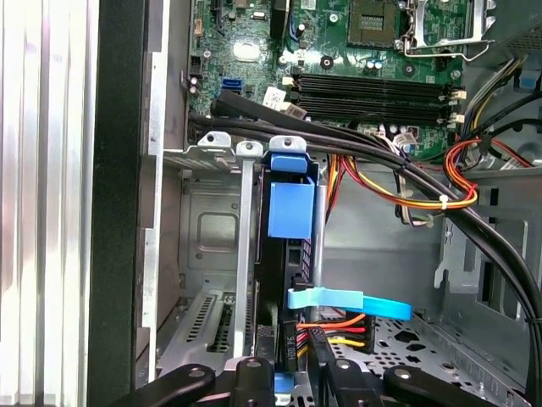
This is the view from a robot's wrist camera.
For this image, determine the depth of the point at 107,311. 5.5 inches.
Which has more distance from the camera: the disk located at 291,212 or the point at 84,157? The point at 84,157.
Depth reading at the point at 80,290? 12.3 inches.
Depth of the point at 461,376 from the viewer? 8.6 inches.
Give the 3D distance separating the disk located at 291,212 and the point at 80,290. 10.1 inches.
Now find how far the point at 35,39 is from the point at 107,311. 11.5 inches.
